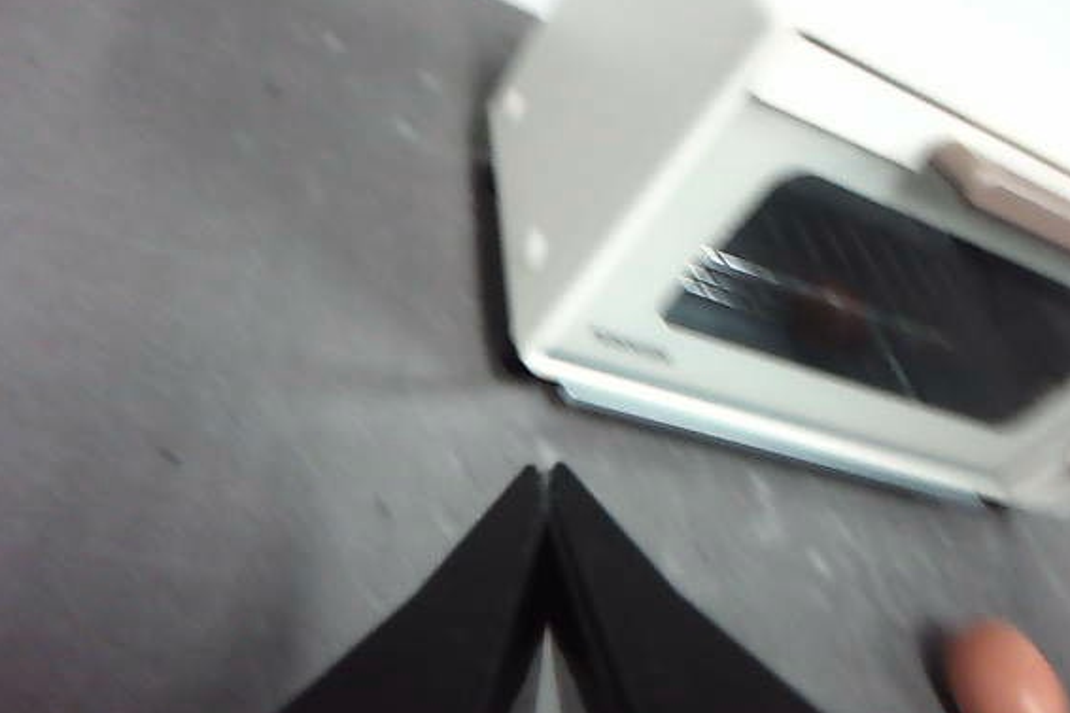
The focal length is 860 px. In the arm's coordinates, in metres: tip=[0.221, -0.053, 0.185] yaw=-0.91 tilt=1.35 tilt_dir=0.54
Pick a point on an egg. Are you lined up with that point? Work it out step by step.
Egg: pixel (1006, 683)
Going straight down, the gripper lands: below the image
Offset right in the image ≈ 0.297 m
Offset up in the image ≈ 0.124 m
Image right, in the arm's axes = (cos(yaw), sin(yaw)) = (cos(-0.91), sin(-0.91)) = (0.614, -0.790)
Image up, in the arm's axes = (-sin(yaw), cos(yaw)) = (0.790, 0.614)
Move = offset right × image right + offset up × image up = 0.297 × (0.614, -0.790) + 0.124 × (0.790, 0.614) = (0.280, -0.158) m
Goal = tip + move = (0.221, -0.053) + (0.280, -0.158) = (0.501, -0.211) m
Distance to move = √(0.280² + (-0.158)²) = 0.322 m
Lined up (within 0.02 m)? 0.322 ≥ 0.02, so no
